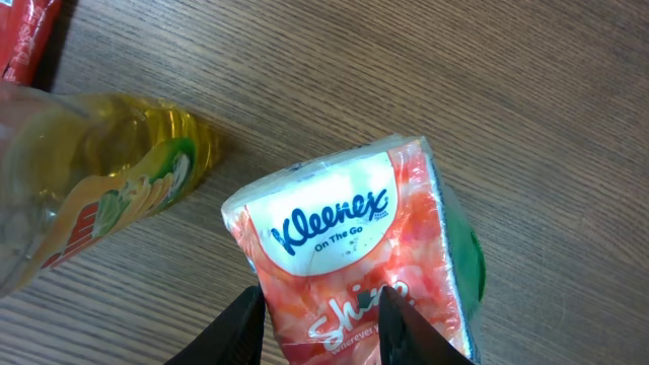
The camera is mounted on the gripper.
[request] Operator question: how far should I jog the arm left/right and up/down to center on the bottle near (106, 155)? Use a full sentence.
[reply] The gripper is lined up with the bottle near (106, 155) once it moves 61 mm left and 39 mm up.
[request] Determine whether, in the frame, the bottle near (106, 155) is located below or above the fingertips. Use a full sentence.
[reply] In the frame, the bottle near (106, 155) is above the fingertips.
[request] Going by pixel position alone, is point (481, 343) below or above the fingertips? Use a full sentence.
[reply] Point (481, 343) appears below the fingertips in the image.
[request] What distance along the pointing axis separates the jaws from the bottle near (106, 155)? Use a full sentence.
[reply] In the pointing direction, the distance still to close between the jaws and the bottle near (106, 155) is 15 mm.
